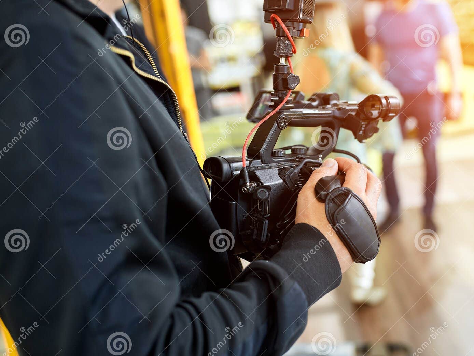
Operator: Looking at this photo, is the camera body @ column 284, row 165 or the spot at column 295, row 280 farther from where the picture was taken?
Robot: the camera body @ column 284, row 165
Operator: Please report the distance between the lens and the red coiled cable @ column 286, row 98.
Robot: 0.905 metres
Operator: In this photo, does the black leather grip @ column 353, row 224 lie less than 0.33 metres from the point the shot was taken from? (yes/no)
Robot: no
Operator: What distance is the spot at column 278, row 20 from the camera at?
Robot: 0.895 metres
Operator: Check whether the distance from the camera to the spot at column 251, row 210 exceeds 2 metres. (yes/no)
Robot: no
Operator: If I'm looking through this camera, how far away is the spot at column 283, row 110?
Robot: 0.909 metres
